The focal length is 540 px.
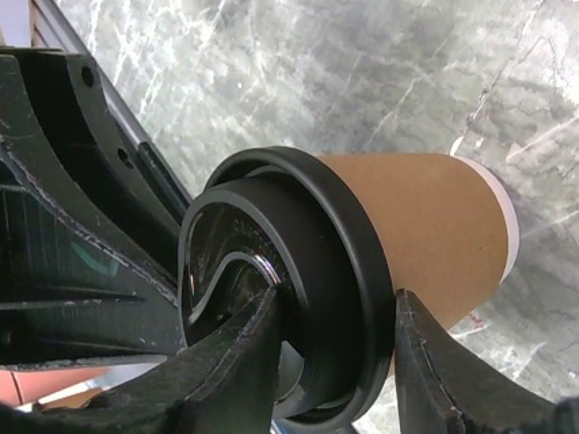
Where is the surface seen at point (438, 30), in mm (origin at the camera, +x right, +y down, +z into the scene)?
(59, -74, 207)

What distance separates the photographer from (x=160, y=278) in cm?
18.4

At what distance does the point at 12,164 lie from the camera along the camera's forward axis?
16.4cm

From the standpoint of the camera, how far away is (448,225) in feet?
0.535

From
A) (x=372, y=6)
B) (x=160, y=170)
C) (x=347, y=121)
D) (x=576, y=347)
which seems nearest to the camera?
(x=576, y=347)

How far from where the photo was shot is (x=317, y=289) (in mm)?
133

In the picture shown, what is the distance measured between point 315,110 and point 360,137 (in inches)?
1.39

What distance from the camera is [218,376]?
0.087m

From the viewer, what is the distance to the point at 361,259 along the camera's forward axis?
134mm

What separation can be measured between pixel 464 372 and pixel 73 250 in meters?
0.142

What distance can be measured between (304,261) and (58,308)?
0.103 metres

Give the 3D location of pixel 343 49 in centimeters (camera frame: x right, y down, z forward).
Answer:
(2.6, -7.9, 25.3)

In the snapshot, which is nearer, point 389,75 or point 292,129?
point 389,75

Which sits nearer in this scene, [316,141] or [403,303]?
[403,303]

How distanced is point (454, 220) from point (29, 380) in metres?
0.692

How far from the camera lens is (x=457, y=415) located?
61 mm

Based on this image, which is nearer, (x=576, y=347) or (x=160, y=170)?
(x=576, y=347)

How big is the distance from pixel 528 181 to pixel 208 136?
0.245 m

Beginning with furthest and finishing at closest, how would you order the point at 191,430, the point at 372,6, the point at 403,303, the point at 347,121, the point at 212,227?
the point at 347,121 > the point at 372,6 > the point at 212,227 > the point at 403,303 > the point at 191,430

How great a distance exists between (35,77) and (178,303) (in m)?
0.088

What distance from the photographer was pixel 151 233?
19.8 centimetres

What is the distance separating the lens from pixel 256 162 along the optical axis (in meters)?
0.160

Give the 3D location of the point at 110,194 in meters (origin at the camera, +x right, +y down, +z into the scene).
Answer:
(-0.062, -0.008, 0.197)
